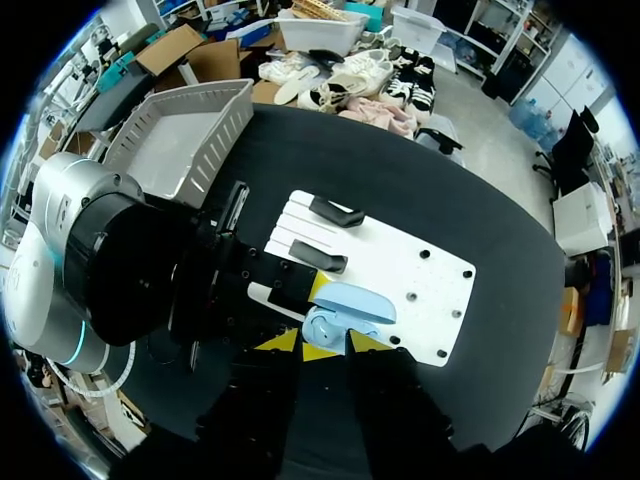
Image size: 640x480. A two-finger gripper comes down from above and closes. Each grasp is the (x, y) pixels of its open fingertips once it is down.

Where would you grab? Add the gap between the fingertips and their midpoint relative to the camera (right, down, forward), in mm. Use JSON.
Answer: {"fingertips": [[329, 231], [341, 204]], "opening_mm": 41, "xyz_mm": [14, -43, 272]}

